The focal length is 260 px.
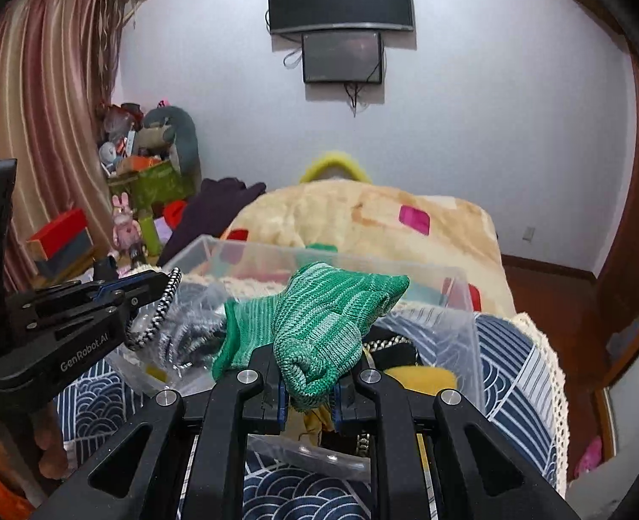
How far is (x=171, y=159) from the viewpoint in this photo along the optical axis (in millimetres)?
1350

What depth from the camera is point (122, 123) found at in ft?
4.09

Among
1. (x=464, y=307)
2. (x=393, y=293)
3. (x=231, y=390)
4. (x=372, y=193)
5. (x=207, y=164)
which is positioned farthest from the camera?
(x=207, y=164)

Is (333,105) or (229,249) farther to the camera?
(333,105)

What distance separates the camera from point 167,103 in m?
1.33

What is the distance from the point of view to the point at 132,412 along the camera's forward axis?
156mm

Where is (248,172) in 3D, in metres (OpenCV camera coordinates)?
(-0.438, -0.547, 1.530)

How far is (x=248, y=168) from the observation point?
1.52 metres

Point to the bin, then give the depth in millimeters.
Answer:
(461, 321), 164 millimeters

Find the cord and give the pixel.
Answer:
(159, 308)

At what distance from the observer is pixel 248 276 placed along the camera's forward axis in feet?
0.87

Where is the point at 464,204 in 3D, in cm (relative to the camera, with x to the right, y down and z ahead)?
(42.7, -16.2, 67.8)

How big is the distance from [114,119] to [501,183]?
251.1 centimetres

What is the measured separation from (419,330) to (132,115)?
79.28 inches

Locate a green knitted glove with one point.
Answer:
(325, 317)

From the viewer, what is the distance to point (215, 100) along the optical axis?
1.29 meters

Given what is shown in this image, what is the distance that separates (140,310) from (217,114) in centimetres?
159.6

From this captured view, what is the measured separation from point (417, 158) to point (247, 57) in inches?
43.25

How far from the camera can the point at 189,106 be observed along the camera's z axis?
133.3 centimetres

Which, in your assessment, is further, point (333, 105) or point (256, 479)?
point (333, 105)
